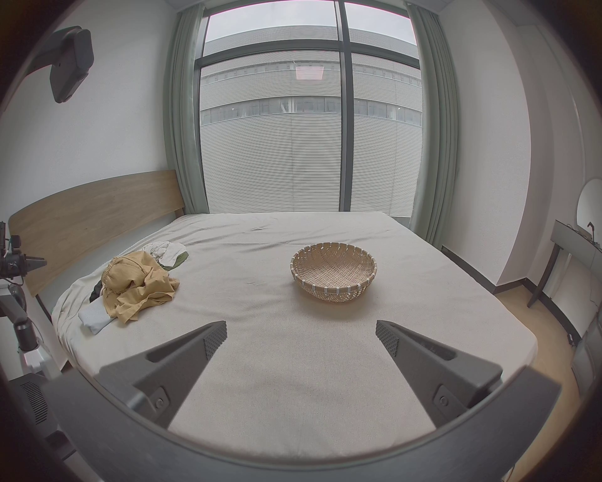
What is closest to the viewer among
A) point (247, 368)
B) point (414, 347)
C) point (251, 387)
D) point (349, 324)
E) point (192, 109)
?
point (414, 347)

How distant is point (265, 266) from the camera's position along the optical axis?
62.4cm

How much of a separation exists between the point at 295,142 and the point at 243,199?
72.3cm

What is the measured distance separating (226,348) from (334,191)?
1481 mm

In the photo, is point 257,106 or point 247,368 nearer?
point 247,368

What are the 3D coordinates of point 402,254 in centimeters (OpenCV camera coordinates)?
(47.4, 6.1, 68.0)

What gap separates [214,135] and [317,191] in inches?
45.44

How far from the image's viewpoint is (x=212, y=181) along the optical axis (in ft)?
4.765

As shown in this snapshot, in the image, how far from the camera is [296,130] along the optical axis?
4.247 feet

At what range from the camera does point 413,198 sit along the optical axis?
139.0 cm

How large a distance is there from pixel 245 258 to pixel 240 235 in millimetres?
284

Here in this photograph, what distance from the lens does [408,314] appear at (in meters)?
0.369

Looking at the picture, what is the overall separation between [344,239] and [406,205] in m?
1.077

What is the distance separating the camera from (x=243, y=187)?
4.860 ft

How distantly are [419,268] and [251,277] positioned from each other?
0.658 metres

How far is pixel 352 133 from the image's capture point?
3.875 ft

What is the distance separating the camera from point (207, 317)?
391 millimetres

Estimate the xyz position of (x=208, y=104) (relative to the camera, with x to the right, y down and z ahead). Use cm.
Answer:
(-90.2, -134.7, 116.6)

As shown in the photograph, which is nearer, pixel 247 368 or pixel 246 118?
pixel 247 368

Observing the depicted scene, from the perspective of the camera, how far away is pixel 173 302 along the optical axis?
1.407 ft

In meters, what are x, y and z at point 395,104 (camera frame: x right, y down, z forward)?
(0.867, -1.239, 1.073)

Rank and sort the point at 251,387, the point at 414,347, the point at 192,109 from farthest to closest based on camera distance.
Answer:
the point at 192,109, the point at 251,387, the point at 414,347
